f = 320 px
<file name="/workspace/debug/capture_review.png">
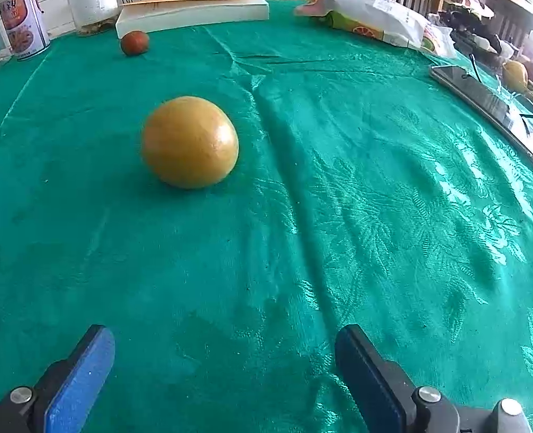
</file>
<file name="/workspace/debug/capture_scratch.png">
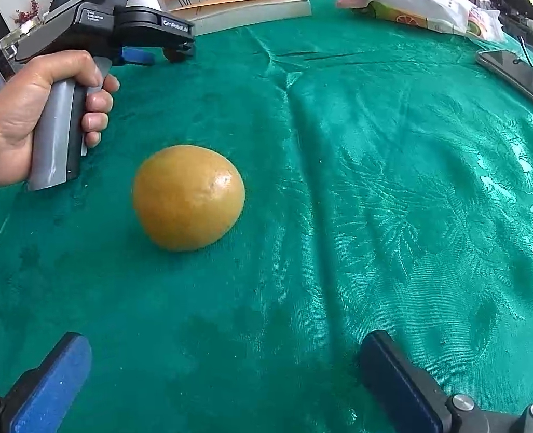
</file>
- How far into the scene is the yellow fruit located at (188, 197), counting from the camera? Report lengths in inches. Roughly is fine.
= 5
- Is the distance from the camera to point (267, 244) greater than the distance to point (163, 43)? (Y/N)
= N
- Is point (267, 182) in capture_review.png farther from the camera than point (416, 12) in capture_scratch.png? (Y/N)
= N
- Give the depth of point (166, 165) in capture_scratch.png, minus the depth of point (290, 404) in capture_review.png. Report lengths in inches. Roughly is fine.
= 1
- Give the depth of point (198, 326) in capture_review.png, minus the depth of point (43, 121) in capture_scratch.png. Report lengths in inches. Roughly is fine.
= -2
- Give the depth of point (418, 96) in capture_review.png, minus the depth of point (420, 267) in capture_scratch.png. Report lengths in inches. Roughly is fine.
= 5
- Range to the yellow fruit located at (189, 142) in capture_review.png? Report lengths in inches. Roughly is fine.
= 6
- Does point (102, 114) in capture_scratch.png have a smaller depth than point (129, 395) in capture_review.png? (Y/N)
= N
